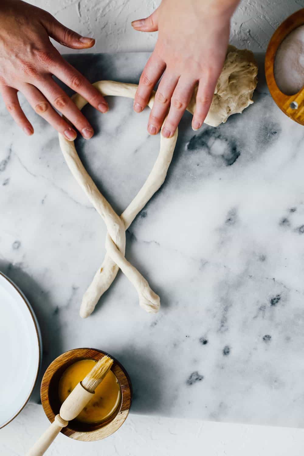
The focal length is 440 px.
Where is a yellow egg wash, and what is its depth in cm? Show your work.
Pixel: (101, 395)
Endpoints: (67, 368), (112, 412)
Size in pixels = sqrt((112 - 67)^2 + (412 - 368)^2) = 63 px
Physical size ≈ 7.9 cm
Distance from the camera = focal length * physical size / size in pixels = 440 * 7.9 / 63 = 55.2 cm
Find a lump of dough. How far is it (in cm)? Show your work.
Pixel: (232, 86)
Endpoints: (211, 126), (250, 51)
Size in pixels = sqrt((250 - 211)^2 + (126 - 51)^2) = 85 px
Physical size ≈ 9.8 cm
Distance from the camera = focal length * physical size / size in pixels = 440 * 9.8 / 85 = 50.7 cm
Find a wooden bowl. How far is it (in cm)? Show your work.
Pixel: (56, 404)
Endpoints: (50, 364), (118, 427)
Size in pixels = sqrt((118 - 50)^2 + (427 - 364)^2) = 93 px
Physical size ≈ 11.3 cm
Distance from the camera = focal length * physical size / size in pixels = 440 * 11.3 / 93 = 53.5 cm
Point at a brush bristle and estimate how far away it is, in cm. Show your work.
Pixel: (97, 374)
Endpoints: (85, 389), (110, 357)
Size in pixels = sqrt((110 - 85)^2 + (389 - 357)^2) = 41 px
Physical size ≈ 4.6 cm
Distance from the camera = focal length * physical size / size in pixels = 440 * 4.6 / 41 = 49.4 cm
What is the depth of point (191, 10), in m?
0.45
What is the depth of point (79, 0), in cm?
57.1
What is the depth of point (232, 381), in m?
0.56
